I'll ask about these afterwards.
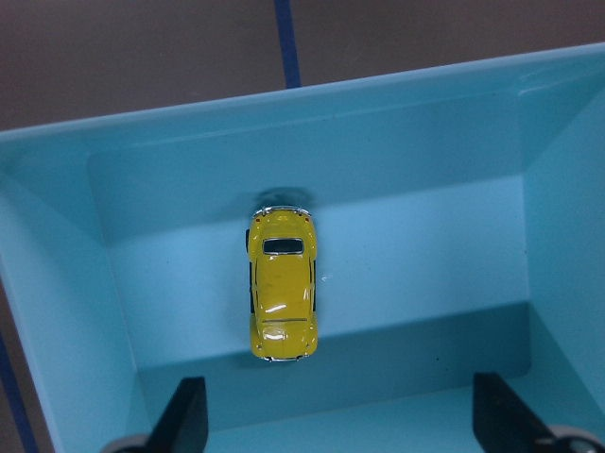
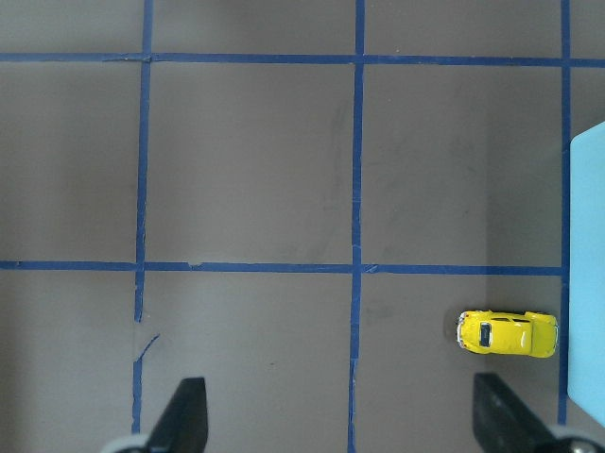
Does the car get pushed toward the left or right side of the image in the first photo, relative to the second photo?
left
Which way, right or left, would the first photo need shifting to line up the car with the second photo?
right
